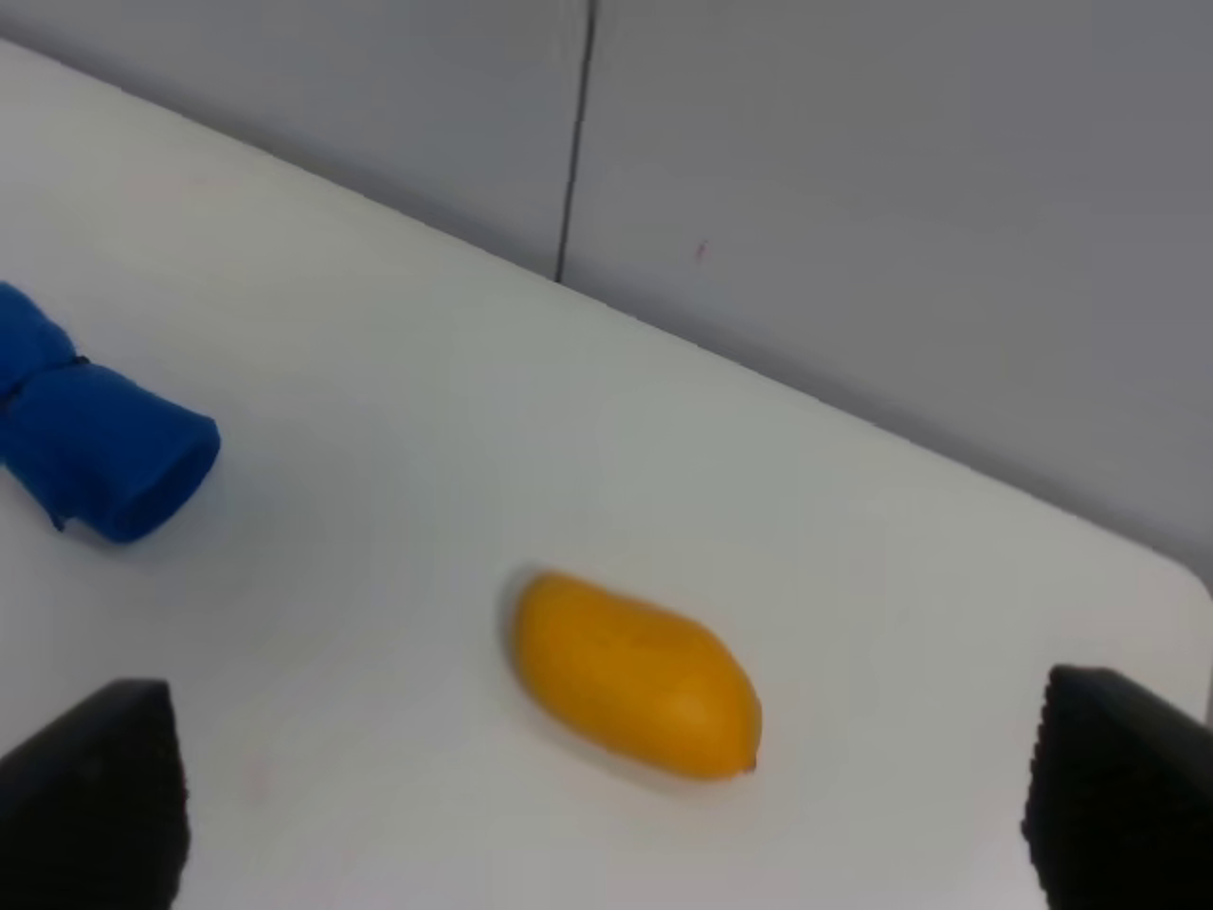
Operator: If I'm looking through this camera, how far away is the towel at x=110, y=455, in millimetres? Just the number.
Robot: 483
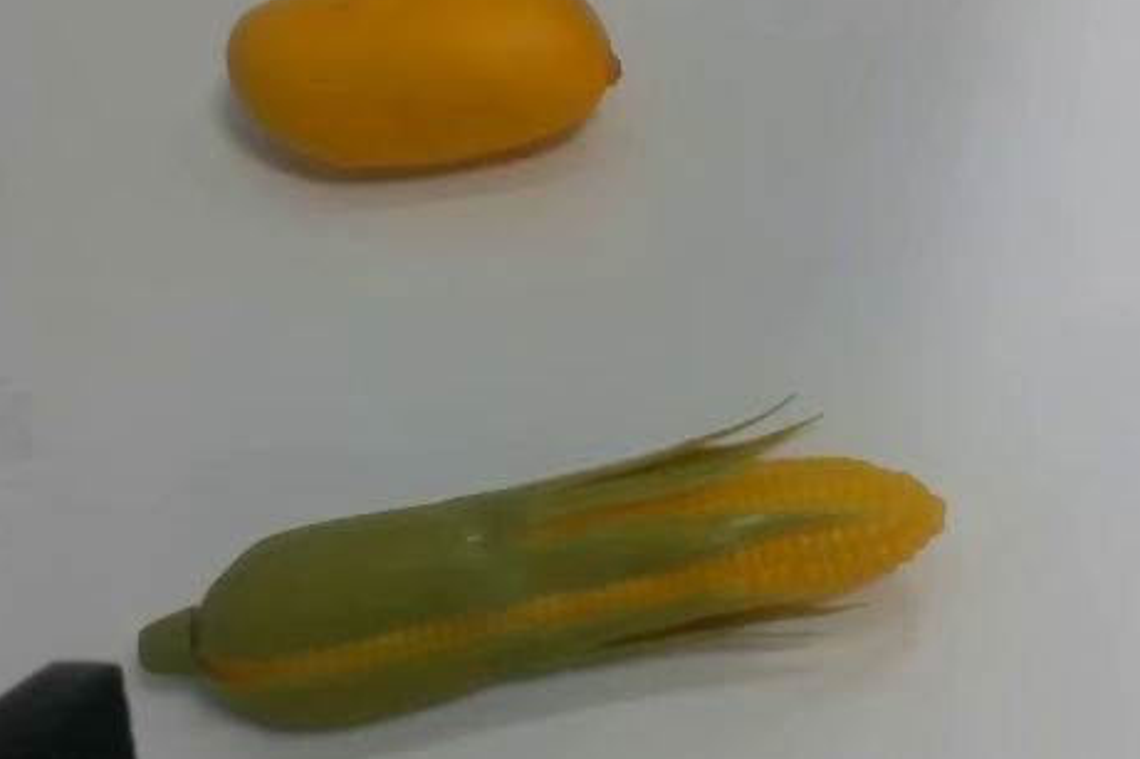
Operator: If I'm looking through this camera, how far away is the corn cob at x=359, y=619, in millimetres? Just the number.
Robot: 360
